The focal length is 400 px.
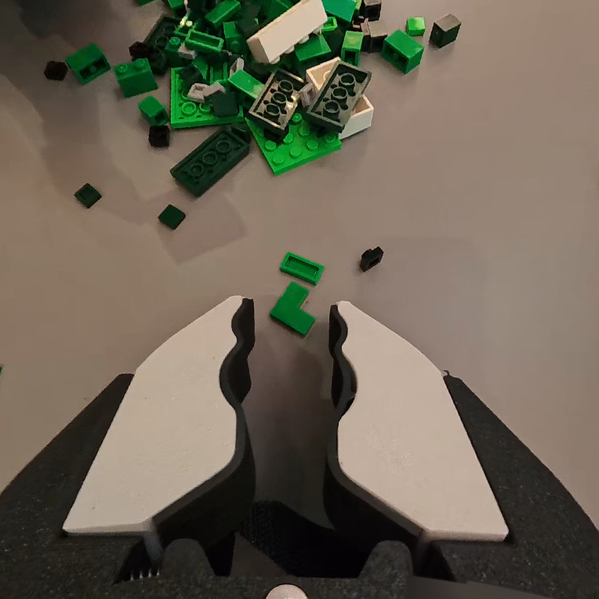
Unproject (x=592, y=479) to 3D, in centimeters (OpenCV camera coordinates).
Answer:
(9.7, 6.0, 13.0)

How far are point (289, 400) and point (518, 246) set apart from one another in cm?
10.9

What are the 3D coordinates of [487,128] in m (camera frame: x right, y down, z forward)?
(0.082, -0.074, 0.185)

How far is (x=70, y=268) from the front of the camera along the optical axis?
163mm

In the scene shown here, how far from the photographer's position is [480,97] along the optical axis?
0.629 feet

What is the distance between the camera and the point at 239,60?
0.19m

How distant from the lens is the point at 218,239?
167 millimetres

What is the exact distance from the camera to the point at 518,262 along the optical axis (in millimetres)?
161

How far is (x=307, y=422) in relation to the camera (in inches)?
5.46

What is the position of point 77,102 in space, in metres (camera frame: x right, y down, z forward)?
(-0.105, -0.092, 0.195)

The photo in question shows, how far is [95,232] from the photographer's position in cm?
16.9

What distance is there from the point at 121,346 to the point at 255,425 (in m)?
0.06

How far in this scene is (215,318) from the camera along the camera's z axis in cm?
11.3

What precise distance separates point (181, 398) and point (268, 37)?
16.1 cm

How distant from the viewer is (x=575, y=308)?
6.03 inches

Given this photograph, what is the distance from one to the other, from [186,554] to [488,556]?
0.04 metres
